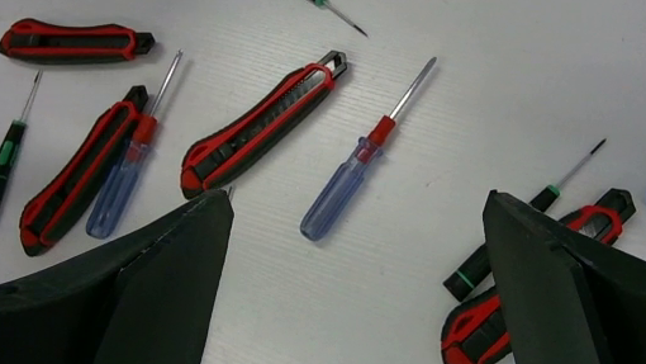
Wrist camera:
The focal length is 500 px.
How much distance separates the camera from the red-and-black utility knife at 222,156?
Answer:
14.5 inches
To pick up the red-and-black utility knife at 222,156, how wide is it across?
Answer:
1.2 inches
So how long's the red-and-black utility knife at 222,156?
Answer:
6.1 inches
